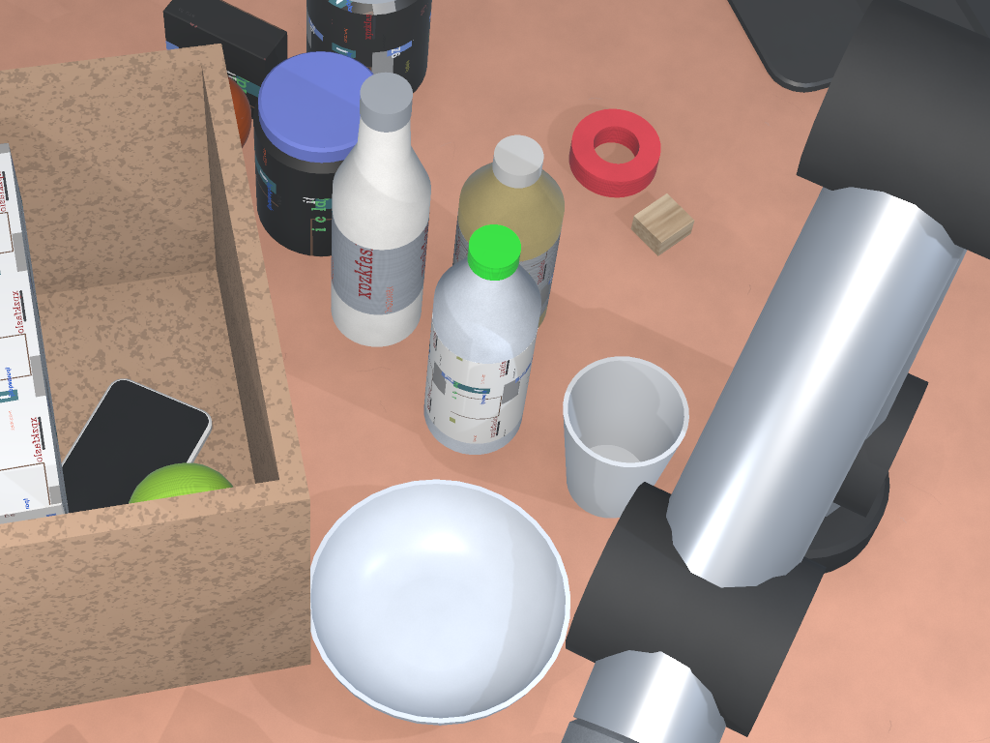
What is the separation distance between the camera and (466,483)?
130.3 centimetres

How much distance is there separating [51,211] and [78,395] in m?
0.121

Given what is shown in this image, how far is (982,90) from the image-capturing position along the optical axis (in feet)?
2.928

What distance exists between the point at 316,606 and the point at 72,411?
0.706 feet

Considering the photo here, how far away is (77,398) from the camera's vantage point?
1356 mm

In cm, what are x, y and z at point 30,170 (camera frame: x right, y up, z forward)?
(-27.9, 12.0, 127.7)

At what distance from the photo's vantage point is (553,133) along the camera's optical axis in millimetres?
1493

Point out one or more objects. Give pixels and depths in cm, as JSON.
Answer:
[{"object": "block", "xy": [662, 224], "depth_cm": 144.1}]

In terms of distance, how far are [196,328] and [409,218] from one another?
192 millimetres

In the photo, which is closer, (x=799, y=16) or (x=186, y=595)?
(x=186, y=595)

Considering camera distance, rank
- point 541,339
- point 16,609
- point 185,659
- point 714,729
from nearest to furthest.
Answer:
point 714,729, point 16,609, point 185,659, point 541,339

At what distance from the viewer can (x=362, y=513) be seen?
1.295m

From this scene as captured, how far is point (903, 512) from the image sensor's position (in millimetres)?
1362

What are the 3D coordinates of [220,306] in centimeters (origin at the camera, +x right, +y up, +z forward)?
(-18.0, 4.3, 139.9)

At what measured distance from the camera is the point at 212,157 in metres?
1.261

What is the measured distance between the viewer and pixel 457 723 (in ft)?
4.036

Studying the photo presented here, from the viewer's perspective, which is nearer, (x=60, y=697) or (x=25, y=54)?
(x=60, y=697)

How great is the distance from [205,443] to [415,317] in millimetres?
160
